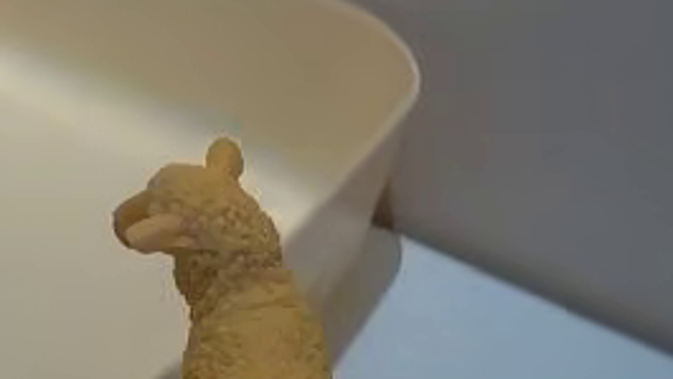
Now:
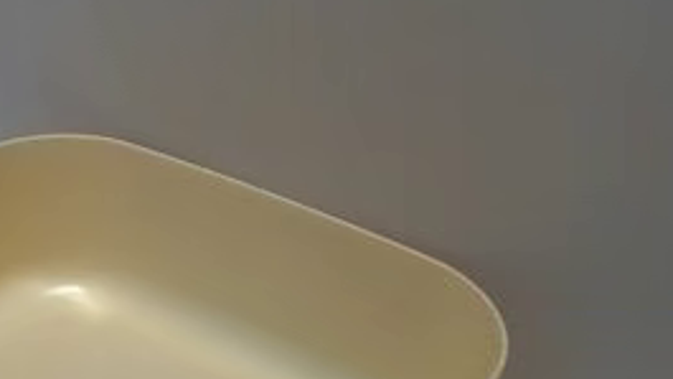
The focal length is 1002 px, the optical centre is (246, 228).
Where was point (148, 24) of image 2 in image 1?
out of view
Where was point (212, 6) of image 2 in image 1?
out of view
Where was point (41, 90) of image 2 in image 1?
out of view
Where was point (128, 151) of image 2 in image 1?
out of view
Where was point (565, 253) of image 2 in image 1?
out of view
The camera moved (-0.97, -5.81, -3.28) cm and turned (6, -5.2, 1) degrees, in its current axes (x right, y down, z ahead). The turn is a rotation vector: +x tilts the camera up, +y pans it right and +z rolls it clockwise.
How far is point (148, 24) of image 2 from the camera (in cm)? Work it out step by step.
In image 1: out of view, so can't triangulate
Depth ≈ 42.6 cm
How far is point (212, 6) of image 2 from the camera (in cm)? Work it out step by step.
In image 1: out of view, so can't triangulate
Depth ≈ 40.4 cm
